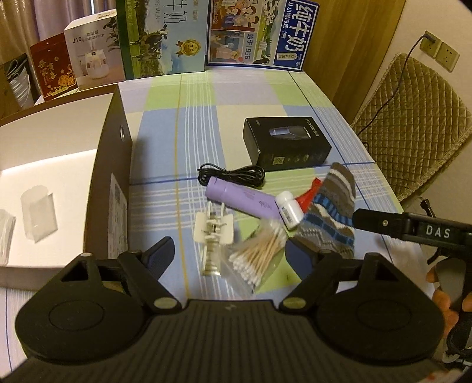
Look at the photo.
Operator: Relative to the brown box at [71, 144], is the camera's pointing error a leftward one?
Robot: No.
Operator: To push the brown box at [71, 144] off the farther of the photo's left and right edges, which side of it do I poke, right or left?
Robot: Left.
Operator: Suppose the image is cut in two down the middle and only the right piece is saved. Is the striped sock at [325, 228] in the saved piece?
Robot: Yes.
